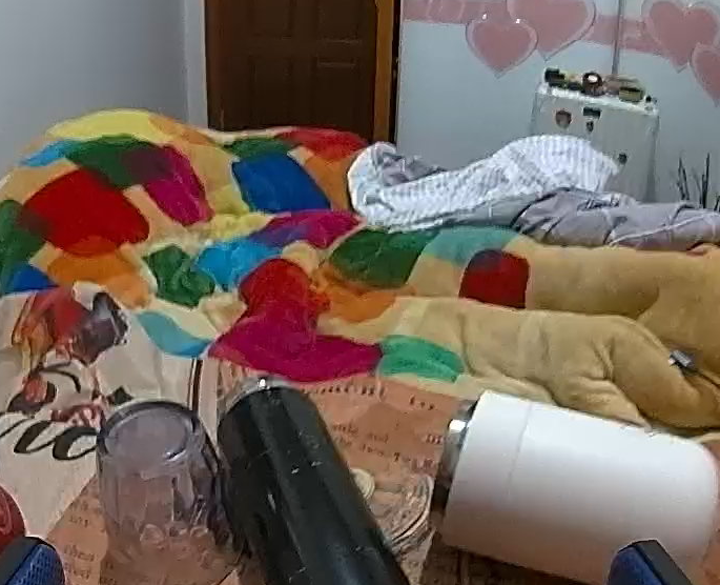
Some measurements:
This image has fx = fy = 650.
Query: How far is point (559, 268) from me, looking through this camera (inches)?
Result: 29.1 inches
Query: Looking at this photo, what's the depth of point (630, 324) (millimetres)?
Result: 662 millimetres
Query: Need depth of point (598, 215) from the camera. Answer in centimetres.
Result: 79.6 centimetres
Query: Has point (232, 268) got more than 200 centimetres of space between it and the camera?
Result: No
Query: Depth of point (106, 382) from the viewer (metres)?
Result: 0.566 metres
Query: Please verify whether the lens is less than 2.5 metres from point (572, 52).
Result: Yes
